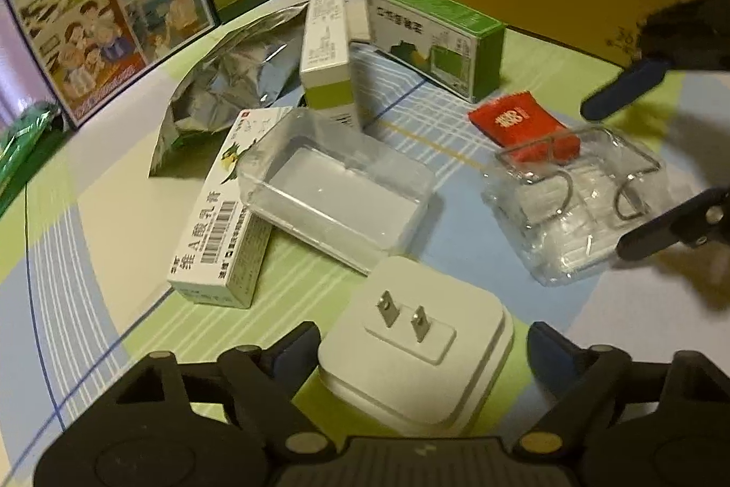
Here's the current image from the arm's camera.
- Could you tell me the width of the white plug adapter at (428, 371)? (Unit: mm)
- about 57 mm
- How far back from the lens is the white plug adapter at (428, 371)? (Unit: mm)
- about 121 mm
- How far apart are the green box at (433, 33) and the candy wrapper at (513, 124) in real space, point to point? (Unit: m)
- about 0.086 m
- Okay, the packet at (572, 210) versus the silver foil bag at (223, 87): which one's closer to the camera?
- the packet
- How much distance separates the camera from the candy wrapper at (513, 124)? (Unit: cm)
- about 21.3 cm
